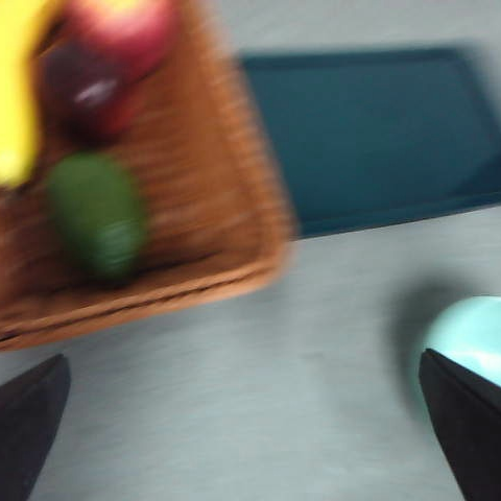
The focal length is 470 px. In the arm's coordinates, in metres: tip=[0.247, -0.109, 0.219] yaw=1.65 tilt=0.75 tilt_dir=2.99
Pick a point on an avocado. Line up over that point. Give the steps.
Avocado: pixel (98, 214)
Going straight down, the gripper lands at: (185, 405)
Gap right in the image ~ -0.059 m
Gap up in the image ~ 0.101 m
Image right, in the arm's axes = (cos(yaw), sin(yaw)) = (cos(1.65), sin(1.65)) = (-0.079, 0.997)
Image up, in the arm's axes = (-sin(yaw), cos(yaw)) = (-0.997, -0.079)
Move = gap right * image right + gap up * image up = -0.059 * (-0.079, 0.997) + 0.101 * (-0.997, -0.079) = (-0.096, -0.067) m
Target = tip + move = (0.247, -0.109) + (-0.096, -0.067) = (0.151, -0.176) m
Length of the move = sqrt((-0.096)**2 + (-0.067)**2) = 0.117 m
Lined up already (within 0.02 m)? 0.117 >= 0.02, so no
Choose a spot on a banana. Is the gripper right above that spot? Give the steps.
Banana: pixel (0, 88)
Going straight down, the gripper lands at: (185, 405)
Gap right in the image ~ -0.123 m
Gap up in the image ~ 0.178 m
Image right, in the arm's axes = (cos(yaw), sin(yaw)) = (cos(1.65), sin(1.65)) = (-0.079, 0.997)
Image up, in the arm's axes = (-sin(yaw), cos(yaw)) = (-0.997, -0.079)
Move = gap right * image right + gap up * image up = -0.123 * (-0.079, 0.997) + 0.178 * (-0.997, -0.079) = (-0.168, -0.137) m
Target = tip + move = (0.247, -0.109) + (-0.168, -0.137) = (0.079, -0.246) m
Length of the move = sqrt((-0.168)**2 + (-0.137)**2) = 0.217 m
Lined up (within 0.02 m)? 0.217 >= 0.02, so no
